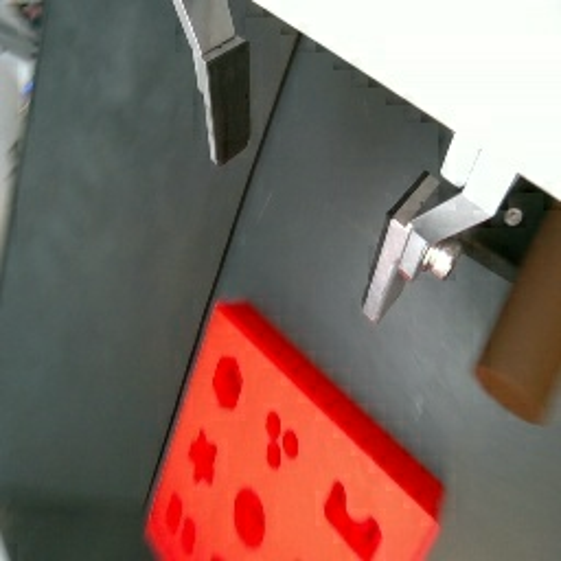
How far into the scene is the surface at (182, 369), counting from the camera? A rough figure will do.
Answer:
~42 cm.
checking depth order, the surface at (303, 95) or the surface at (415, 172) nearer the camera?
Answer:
The surface at (415, 172).
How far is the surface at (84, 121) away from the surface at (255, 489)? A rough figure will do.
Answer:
~31 cm.
